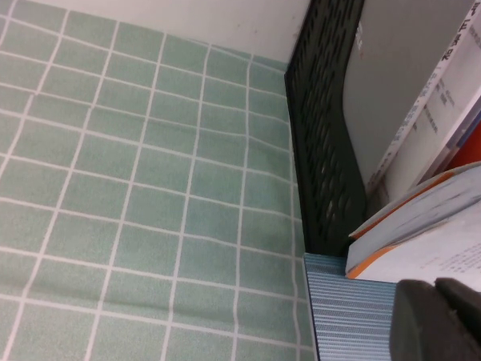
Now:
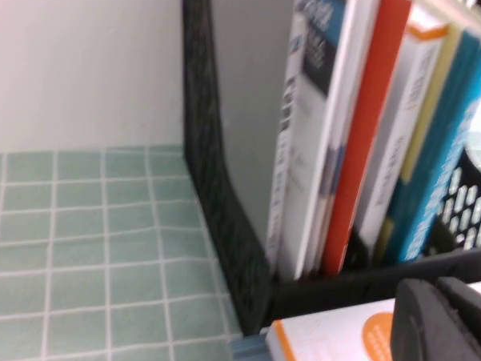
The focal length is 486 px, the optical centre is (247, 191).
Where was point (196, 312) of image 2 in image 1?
[267, 226]
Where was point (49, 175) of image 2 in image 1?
[155, 56]
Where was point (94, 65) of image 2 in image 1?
out of view
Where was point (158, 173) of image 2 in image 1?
[257, 85]
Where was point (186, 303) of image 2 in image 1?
[259, 215]
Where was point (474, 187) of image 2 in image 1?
out of view
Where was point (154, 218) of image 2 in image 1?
[244, 127]
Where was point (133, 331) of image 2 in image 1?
[206, 224]
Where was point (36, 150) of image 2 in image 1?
[148, 27]
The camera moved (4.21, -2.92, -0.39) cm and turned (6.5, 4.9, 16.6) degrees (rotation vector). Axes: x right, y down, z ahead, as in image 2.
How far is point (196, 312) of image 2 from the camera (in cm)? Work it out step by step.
Match in image 1: (267, 226)
Lens distortion: small
With the camera's turn undone = (267, 226) rotated by (-6.5, -4.9, -16.6) degrees = (243, 280)
Shift in x = 243 - 196 = 47 px
Pixels from centre = 243 - 247 = -4 px
Depth = (focal length * move right - pixels from centre * move ahead) / shift = (486 * 4.21 - (-4) * (-0.39)) / 47 = (2046.06 - 1.56) / 47 = 2044.5 / 47 = 43.5 cm
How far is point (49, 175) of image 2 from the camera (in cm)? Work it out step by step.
Match in image 1: (155, 56)
Lens distortion: small
With the camera's turn undone = (155, 56) rotated by (-6.5, -4.9, -16.6) degrees = (87, 148)
Shift in x = 87 - 49 = 38 px
Pixels from centre = 87 - 247 = -160 px
Depth = (focal length * move right - pixels from centre * move ahead) / shift = (486 * 4.21 - (-160) * (-0.39)) / 38 = (2046.06 - 62.4) / 38 = 1983.66 / 38 = 52.2 cm
